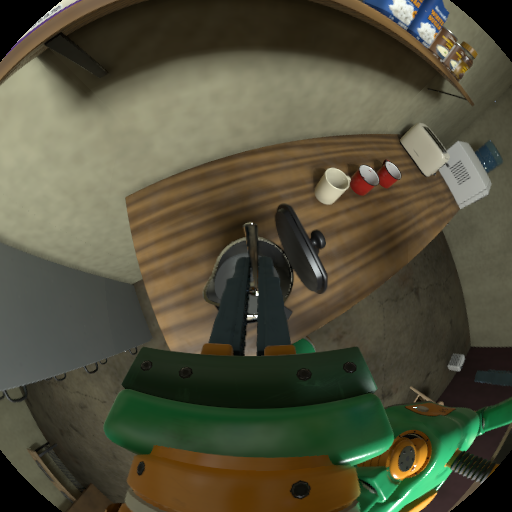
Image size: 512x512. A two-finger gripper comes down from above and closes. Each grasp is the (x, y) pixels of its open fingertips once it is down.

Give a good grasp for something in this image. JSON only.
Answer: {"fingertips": [[321, 174], [345, 192]]}

